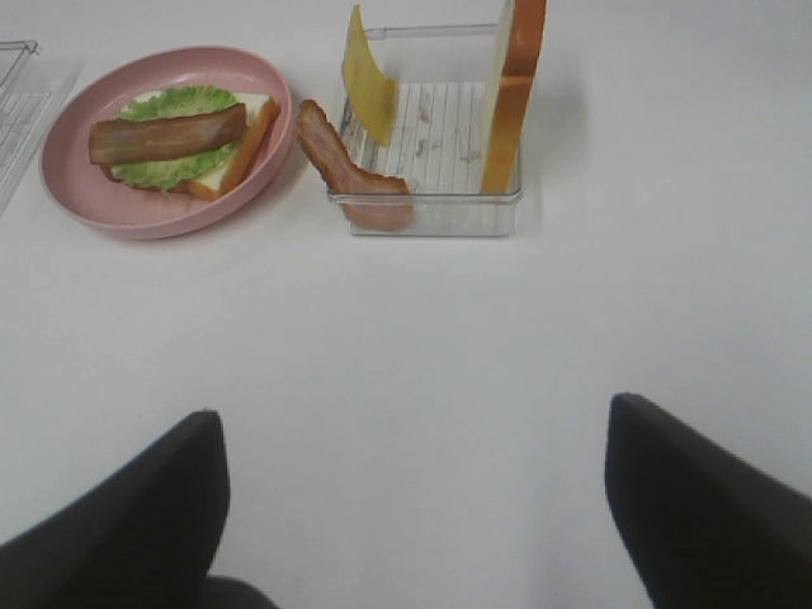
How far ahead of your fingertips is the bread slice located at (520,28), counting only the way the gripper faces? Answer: Around 29.1 cm to go.
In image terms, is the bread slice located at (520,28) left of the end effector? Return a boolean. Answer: False
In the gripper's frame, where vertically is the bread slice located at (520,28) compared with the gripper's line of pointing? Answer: I'd say 7.7 cm up.
